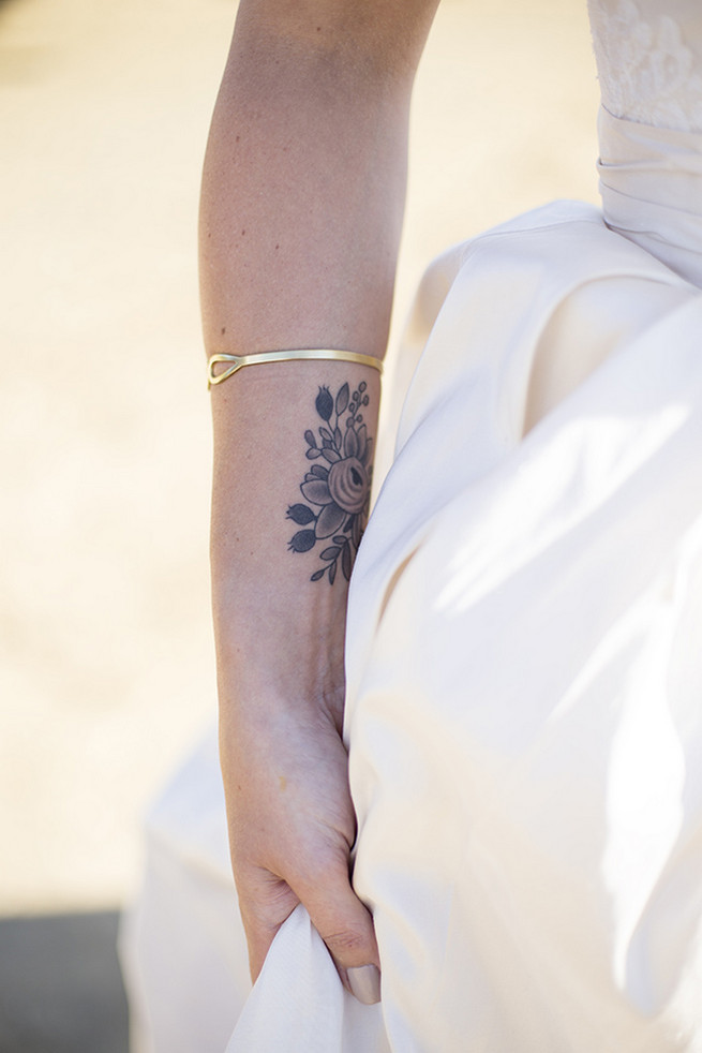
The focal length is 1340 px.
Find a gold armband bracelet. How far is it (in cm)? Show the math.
Position in the image: (282, 358)
Edges: (207, 367), (378, 358)
Size in the image = √((378 − 207)² + (367 − 358)²) = 171 px
Actual size ≈ 7.8 cm
Depth = focal length × actual size ÷ size in the image = 1340 × 7.8 ÷ 171 = 61.1 cm
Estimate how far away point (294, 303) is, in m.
0.601
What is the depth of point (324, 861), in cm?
53.9
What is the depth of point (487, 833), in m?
0.487
